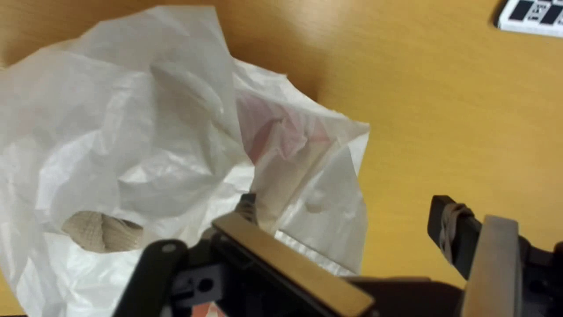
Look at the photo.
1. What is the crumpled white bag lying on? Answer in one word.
Table
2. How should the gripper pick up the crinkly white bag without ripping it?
Pinch a gathered fold of it gently and lift slowly.
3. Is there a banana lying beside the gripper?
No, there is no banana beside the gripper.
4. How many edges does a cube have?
Twelve edges
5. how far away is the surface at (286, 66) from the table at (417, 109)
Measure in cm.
18.5
